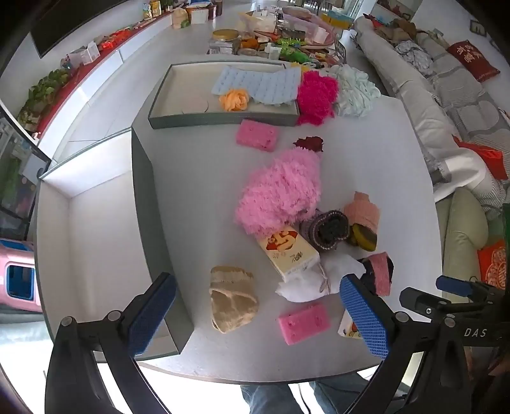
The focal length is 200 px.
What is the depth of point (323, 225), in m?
0.271
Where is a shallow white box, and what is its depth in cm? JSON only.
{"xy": [101, 249], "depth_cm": 29.7}
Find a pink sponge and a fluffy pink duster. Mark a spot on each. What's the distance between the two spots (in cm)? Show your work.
Pink sponge: at (303, 324), depth ≈ 26.4 cm
Fluffy pink duster: at (282, 193), depth ≈ 29.1 cm
Gap in the image plane ≈ 20.1 cm
Depth gap = 29.1 − 26.4 = 2.7 cm
Distance = √(gap in the image plane² + depth gap²) = √(20.1² + 2.7²) = 20.3 cm
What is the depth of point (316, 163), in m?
0.301
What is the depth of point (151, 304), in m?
0.080
